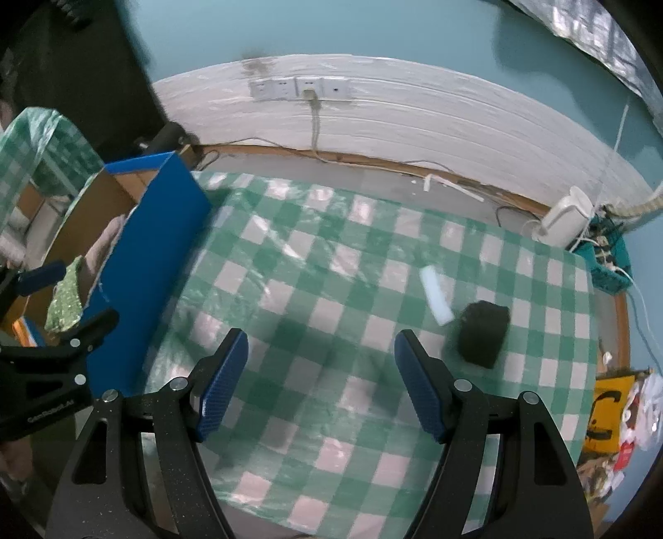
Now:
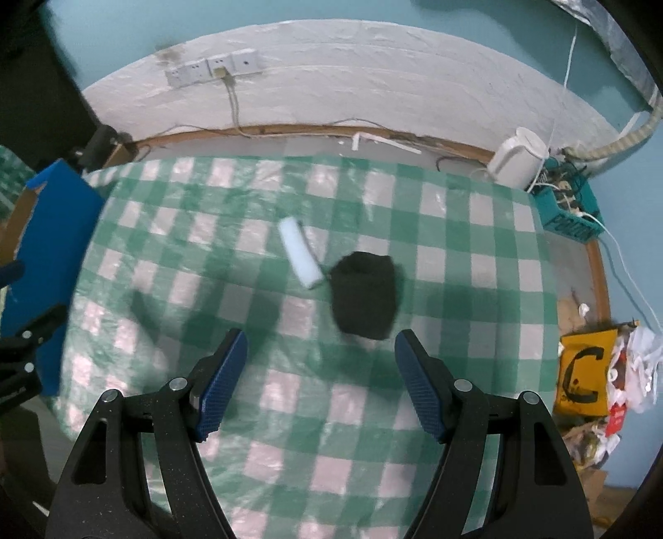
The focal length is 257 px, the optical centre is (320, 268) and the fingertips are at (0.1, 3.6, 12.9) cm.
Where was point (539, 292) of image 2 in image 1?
[586, 340]
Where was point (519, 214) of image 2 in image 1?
[578, 277]
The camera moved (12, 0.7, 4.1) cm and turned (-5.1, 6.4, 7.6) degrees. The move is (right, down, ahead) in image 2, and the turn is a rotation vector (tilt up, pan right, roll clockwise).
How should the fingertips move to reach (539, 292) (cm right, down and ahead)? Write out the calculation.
Same point in image 1: (586, 340)
Lens distortion: too large to triangulate
Depth ~ 19.6 cm
Right of the camera ~ 23.1 cm
Down from the camera ~ 2.5 cm
From the fingertips = (right, down, depth) - fingertips = (23.1, 2.5, 19.6) - (0.1, 3.6, 12.9) = (23.0, -1.1, 6.7) cm
If I closed now, would that point be between the fingertips? no
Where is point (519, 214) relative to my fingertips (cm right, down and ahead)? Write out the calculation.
Same point in image 1: (578, 277)
Lens distortion: too large to triangulate
Depth ~ 22.6 cm
Right of the camera ~ 22.9 cm
Down from the camera ~ -6.2 cm
From the fingertips = (right, down, depth) - fingertips = (22.9, -6.2, 22.6) - (0.1, 3.6, 12.9) = (22.8, -9.8, 9.7) cm
If I closed now, would that point be between the fingertips? no
